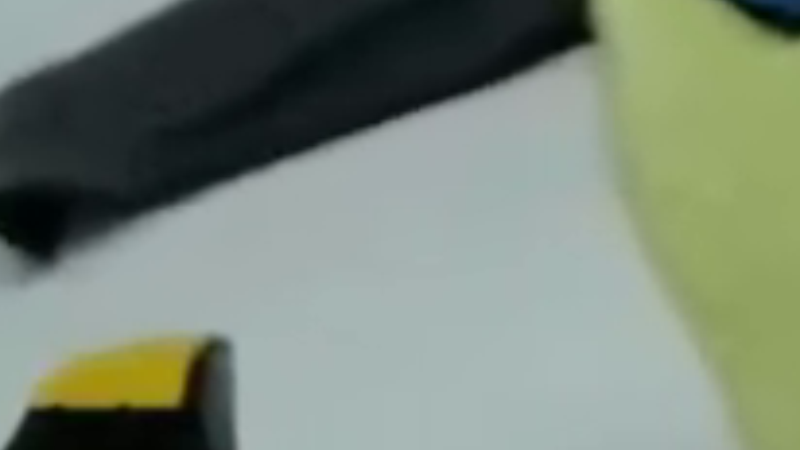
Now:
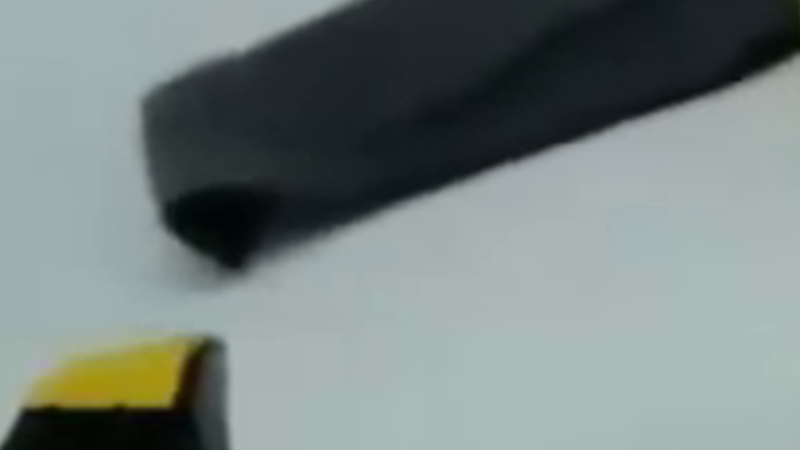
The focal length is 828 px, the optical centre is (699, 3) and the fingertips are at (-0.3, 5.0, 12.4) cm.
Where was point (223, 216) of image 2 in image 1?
[31, 211]
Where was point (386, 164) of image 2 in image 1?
[181, 159]
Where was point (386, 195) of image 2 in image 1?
[182, 188]
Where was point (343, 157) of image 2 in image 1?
[141, 153]
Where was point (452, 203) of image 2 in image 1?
[244, 195]
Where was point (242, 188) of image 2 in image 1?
[53, 184]
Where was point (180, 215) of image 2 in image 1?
out of view
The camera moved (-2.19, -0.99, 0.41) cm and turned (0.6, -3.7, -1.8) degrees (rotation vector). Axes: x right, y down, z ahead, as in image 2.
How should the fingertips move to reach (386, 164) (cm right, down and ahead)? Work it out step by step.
Match in image 1: (181, 159)
Lens distortion: too large to triangulate
Depth: about 27.1 cm
Right of the camera: about -11.0 cm
Down from the camera: about 5.7 cm
Offset = (right, down, depth) - fingertips = (-11.0, 5.7, 27.1) - (-0.3, 5.0, 12.4) = (-10.7, 0.7, 14.7) cm
Between the fingers? no
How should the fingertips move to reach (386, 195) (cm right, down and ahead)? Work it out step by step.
Match in image 1: (182, 188)
Lens distortion: too large to triangulate
Depth: about 26.5 cm
Right of the camera: about -10.8 cm
Down from the camera: about 6.6 cm
Offset = (right, down, depth) - fingertips = (-10.8, 6.6, 26.5) - (-0.3, 5.0, 12.4) = (-10.5, 1.6, 14.1) cm
Between the fingers? no
